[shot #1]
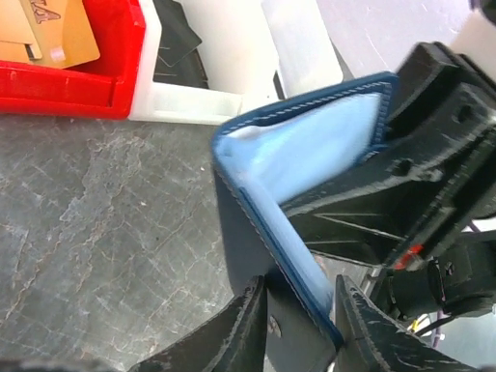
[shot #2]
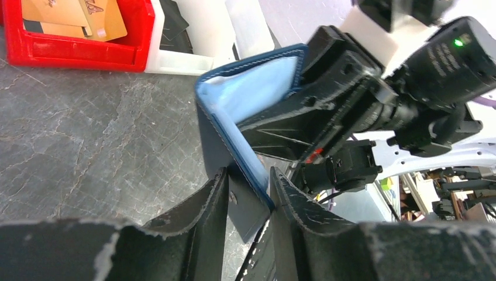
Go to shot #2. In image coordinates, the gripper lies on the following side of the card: right.
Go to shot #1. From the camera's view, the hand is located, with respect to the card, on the right.
